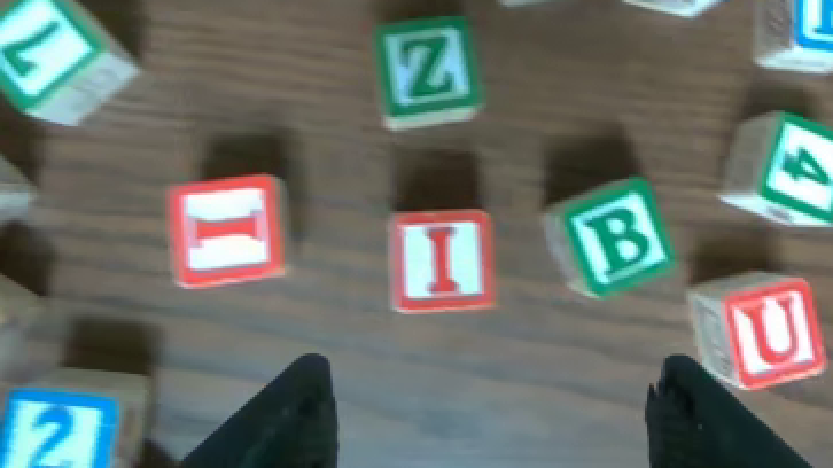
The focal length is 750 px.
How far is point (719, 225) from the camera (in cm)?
26.9
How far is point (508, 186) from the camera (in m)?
0.261
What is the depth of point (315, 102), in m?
0.257
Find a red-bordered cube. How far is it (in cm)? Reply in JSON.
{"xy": [444, 283], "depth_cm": 22.6}
